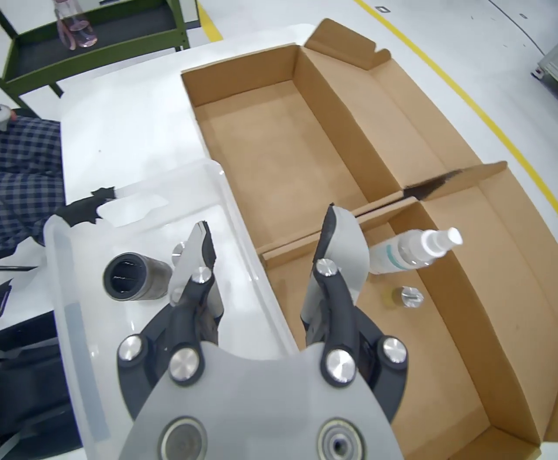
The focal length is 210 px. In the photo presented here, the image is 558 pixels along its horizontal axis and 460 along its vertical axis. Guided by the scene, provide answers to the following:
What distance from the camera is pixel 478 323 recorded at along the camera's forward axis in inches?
8.76

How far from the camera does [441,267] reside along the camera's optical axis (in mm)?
253

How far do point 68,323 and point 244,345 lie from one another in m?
0.19

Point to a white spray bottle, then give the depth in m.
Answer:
(413, 249), 0.195 m

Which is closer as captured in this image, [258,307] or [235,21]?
[258,307]

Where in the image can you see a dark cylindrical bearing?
(134, 279)

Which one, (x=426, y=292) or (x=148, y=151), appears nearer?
(x=426, y=292)

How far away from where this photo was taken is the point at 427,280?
278 mm

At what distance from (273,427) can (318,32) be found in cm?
48.2

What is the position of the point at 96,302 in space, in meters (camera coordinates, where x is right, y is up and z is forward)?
(-0.236, -0.108, 0.273)

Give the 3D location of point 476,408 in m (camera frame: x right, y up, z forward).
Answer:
(0.274, -0.245, 0.234)

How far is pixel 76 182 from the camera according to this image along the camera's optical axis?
0.33 metres

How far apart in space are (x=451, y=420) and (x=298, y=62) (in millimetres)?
591

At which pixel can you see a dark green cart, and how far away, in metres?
[127, 54], 0.688 metres

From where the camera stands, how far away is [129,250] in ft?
0.98

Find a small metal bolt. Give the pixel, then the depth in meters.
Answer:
(404,297), 0.234 meters

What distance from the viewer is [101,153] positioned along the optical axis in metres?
0.35

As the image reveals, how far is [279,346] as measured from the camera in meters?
0.26

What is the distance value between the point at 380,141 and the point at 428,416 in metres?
0.37

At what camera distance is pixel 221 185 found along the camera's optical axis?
0.23 meters

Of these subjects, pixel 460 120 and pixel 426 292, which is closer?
pixel 426 292
